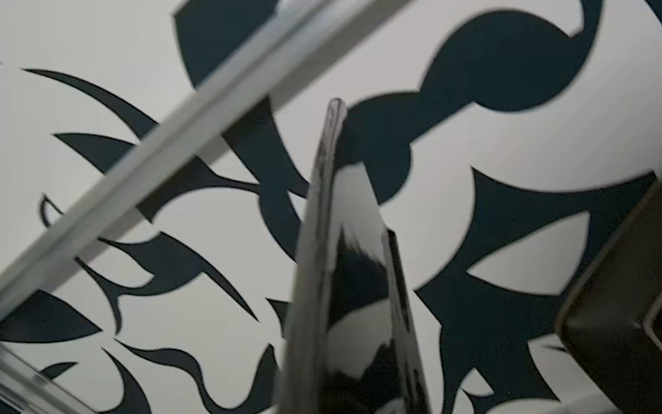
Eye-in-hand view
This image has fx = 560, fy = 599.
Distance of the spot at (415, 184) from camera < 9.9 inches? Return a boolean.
false
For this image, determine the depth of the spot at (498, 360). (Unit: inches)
about 21.0 inches
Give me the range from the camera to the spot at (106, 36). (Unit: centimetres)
about 45.7 centimetres
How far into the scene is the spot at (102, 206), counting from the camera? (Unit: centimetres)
about 51.0 centimetres
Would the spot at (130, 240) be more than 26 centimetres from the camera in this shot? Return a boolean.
true
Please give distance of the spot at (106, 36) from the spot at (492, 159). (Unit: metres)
about 0.298 metres
